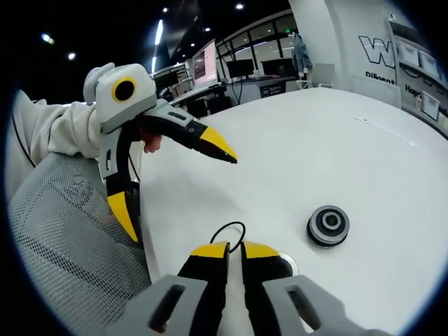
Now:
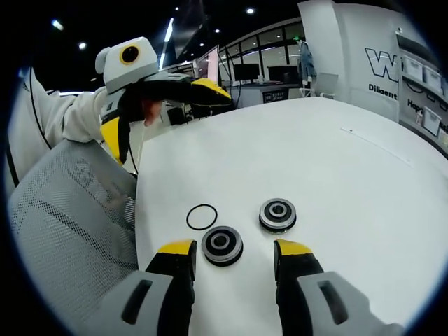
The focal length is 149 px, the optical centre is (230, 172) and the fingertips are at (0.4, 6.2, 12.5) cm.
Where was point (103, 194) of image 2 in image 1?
[105, 209]
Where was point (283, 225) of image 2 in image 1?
[336, 239]
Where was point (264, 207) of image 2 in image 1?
[314, 217]
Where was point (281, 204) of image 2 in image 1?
[334, 213]
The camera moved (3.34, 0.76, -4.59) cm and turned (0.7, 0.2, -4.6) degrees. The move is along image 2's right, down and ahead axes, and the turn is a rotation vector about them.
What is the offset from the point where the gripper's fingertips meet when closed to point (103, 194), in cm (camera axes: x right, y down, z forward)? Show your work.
Match in image 1: (105, 209)
Lens distortion: too large to triangulate
Depth ~ 20.5 cm
Right of the camera ~ -24.2 cm
Down from the camera ~ 4.3 cm
Offset = (right, down, depth) - fingertips = (-24.2, 4.3, 20.5) - (0.4, 6.2, 12.5) = (-24.6, -1.9, 8.0) cm
Would the fingertips close on that exact spot? no
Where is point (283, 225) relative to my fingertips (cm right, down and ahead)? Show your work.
Match in image 1: (336, 239)
Lens distortion: too large to triangulate
Depth ~ 14.1 cm
Right of the camera ~ 5.6 cm
Down from the camera ~ 5.5 cm
Offset = (right, down, depth) - fingertips = (5.6, 5.5, 14.1) - (0.4, 6.2, 12.5) = (5.2, -0.7, 1.6) cm
Would the fingertips close on that exact spot? no
